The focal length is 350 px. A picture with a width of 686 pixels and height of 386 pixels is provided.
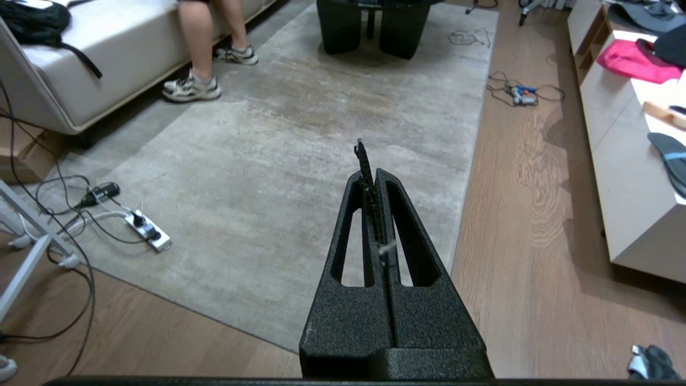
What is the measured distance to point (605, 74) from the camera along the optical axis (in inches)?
61.20

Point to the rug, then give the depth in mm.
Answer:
[300,160], 1542 mm

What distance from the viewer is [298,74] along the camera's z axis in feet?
6.623

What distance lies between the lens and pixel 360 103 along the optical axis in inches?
72.60

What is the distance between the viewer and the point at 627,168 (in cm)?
116.3

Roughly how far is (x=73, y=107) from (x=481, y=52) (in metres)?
2.275

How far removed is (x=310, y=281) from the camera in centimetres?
115.7

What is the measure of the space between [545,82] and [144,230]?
2245 millimetres

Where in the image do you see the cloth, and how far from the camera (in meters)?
(651, 363), 0.981 meters

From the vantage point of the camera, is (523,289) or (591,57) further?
(591,57)

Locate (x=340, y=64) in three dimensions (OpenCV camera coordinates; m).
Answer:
(-0.021, -0.815, 2.111)

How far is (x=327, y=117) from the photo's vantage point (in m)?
1.763

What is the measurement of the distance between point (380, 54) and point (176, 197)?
1523mm

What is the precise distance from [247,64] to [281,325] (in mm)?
1612

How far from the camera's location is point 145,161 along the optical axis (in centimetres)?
151.1

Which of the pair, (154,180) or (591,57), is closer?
(154,180)

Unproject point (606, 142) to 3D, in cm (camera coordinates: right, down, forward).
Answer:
(104.1, -22.5, 137.1)

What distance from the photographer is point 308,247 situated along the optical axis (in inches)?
49.16

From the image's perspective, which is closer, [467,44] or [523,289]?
[523,289]
